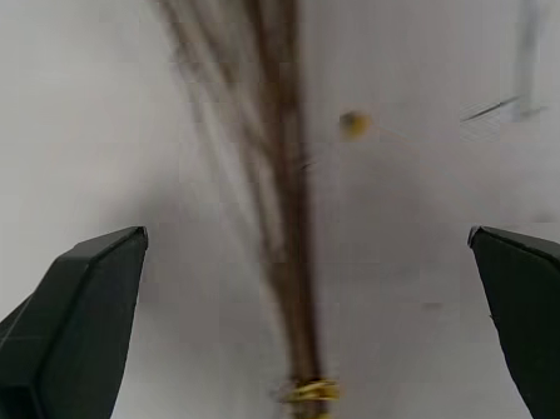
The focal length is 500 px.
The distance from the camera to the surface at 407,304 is 11.6 centimetres.
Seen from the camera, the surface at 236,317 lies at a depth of 11.4 centimetres.
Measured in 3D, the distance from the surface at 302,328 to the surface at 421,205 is 4.1 centimetres.
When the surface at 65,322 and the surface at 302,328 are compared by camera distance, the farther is the surface at 302,328.
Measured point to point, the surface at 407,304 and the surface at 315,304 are 2.1 centimetres apart.
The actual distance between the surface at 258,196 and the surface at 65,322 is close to 5.9 centimetres.
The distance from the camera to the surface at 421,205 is 12.0 centimetres.
